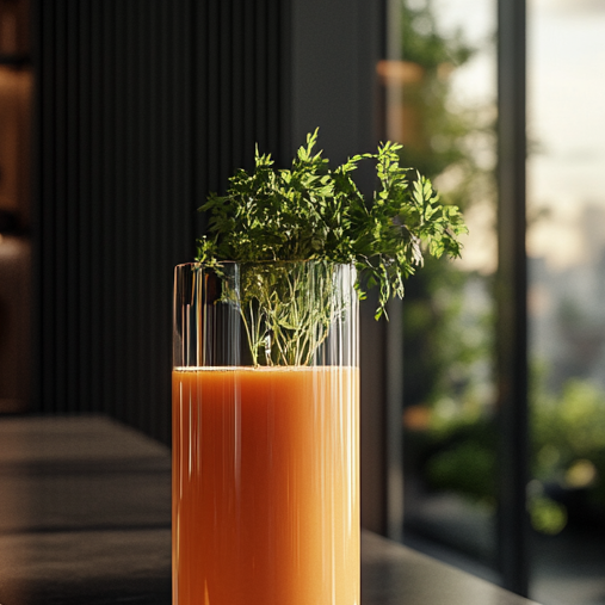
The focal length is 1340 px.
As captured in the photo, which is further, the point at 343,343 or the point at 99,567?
the point at 99,567

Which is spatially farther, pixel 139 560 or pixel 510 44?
pixel 510 44

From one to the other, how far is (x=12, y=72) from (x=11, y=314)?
0.61 m

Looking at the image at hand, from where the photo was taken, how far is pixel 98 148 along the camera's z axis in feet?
10.8

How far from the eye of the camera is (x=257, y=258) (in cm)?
62

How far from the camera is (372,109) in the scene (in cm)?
341

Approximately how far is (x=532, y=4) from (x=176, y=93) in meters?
0.92

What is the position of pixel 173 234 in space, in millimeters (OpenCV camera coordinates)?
(-324, -171, 3353)

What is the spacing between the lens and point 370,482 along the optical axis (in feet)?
11.7

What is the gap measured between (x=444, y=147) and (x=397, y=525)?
1.01 meters

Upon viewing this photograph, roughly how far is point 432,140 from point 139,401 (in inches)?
41.2

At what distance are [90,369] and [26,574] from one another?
234 cm

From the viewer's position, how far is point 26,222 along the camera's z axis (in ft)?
10.9

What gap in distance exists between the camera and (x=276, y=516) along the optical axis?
2.05 ft

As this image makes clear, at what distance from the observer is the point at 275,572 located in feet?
2.04

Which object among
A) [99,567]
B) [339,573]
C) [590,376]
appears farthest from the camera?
[590,376]

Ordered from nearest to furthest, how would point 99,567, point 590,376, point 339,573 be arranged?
point 339,573
point 99,567
point 590,376

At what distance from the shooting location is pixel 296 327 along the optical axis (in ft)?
2.05

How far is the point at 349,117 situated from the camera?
3389 mm

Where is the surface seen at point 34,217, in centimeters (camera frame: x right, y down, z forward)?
(-66, -21, 327)

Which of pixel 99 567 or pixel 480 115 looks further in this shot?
pixel 480 115

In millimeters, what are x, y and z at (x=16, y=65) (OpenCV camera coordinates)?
(-713, -591, 3313)

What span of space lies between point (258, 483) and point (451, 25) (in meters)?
3.07
